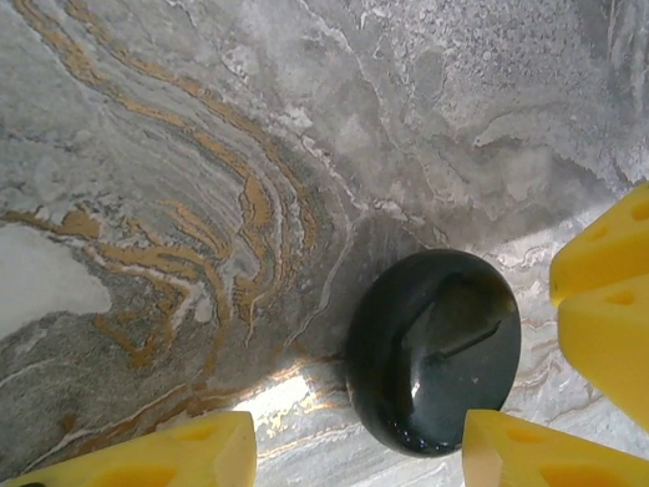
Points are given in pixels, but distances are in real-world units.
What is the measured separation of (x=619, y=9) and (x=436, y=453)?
0.544 feet

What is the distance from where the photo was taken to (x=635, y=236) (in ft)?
0.359

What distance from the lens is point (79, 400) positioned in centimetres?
8.3

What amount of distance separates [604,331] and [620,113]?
0.121m

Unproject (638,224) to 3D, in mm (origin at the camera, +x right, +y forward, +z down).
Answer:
(74, 111, -4)

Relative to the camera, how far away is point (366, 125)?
0.366 ft

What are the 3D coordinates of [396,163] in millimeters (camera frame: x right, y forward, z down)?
(18, 118, -19)

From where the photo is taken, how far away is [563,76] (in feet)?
0.505

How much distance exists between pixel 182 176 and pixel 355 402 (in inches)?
2.37

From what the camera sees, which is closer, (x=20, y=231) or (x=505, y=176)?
(x=20, y=231)

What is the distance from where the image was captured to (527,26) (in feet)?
0.462

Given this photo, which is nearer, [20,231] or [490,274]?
[20,231]

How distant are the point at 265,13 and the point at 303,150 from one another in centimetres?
2.7

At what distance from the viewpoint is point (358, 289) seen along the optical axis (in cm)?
11.5

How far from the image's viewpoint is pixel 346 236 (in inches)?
4.39

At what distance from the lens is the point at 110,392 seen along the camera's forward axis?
8.6 centimetres

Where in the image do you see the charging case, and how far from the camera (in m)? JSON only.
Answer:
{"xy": [435, 349], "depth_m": 0.102}
